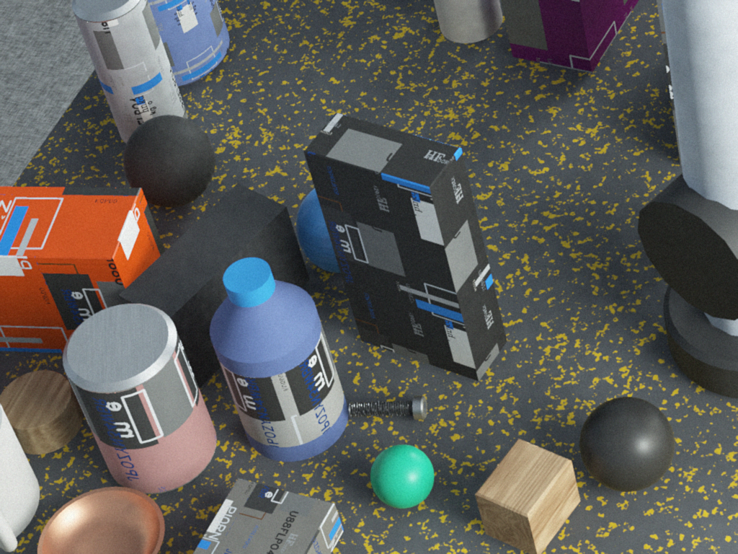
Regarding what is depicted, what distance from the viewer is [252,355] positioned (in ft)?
4.689

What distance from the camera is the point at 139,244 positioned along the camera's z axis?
156.2cm

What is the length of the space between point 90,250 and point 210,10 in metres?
0.300

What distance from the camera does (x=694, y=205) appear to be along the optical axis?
1.366 metres

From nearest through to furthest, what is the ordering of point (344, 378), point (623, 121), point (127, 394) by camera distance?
1. point (127, 394)
2. point (344, 378)
3. point (623, 121)

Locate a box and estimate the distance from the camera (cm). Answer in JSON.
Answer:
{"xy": [408, 244], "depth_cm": 144.2}

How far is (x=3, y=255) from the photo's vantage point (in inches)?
60.75

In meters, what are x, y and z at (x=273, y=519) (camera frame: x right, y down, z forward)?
(-0.059, 0.150, 1.430)

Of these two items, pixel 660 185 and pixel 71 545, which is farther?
pixel 660 185

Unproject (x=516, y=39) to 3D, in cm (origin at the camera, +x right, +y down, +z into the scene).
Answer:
(10.9, -17.6, 171.0)

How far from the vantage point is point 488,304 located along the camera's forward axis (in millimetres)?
1493

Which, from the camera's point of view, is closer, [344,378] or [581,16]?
[344,378]

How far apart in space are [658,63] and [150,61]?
0.371 meters

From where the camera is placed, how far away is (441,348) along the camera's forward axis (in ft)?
4.948

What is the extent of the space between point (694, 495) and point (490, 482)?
0.127m

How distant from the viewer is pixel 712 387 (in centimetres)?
145.8

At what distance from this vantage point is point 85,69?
10.367 ft

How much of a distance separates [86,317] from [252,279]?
0.197 metres

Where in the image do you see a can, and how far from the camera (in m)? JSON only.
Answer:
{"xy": [140, 397], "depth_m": 1.433}
